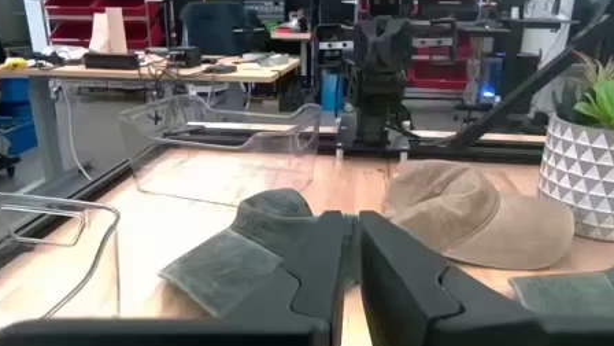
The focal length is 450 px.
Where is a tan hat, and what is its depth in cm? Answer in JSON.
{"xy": [492, 228], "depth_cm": 45.5}
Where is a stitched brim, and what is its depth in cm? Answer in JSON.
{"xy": [580, 294], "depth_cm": 36.2}
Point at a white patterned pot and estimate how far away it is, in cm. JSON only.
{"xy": [605, 168], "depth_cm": 47.5}
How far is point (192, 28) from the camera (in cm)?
298.8
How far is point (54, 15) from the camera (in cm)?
446.4
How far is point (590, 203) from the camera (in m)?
0.492
